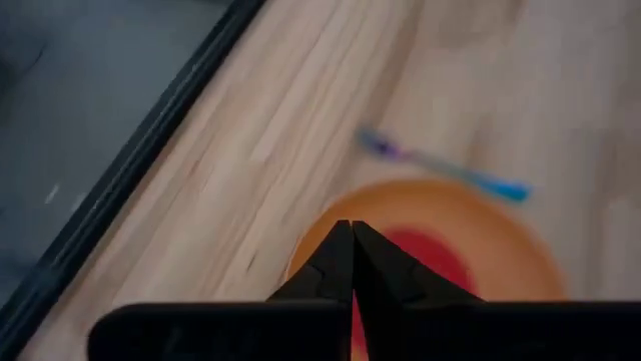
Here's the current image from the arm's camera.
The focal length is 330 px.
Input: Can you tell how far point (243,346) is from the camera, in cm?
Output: 3.6 cm
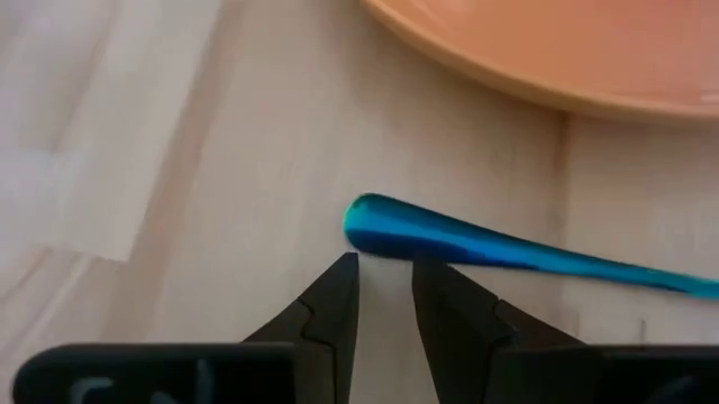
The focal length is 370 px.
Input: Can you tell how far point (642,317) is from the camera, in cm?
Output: 9.0 cm
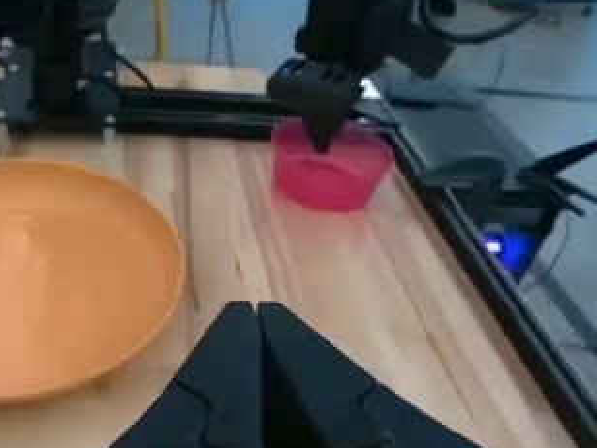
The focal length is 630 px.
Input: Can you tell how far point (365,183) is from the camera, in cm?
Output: 60.3 cm
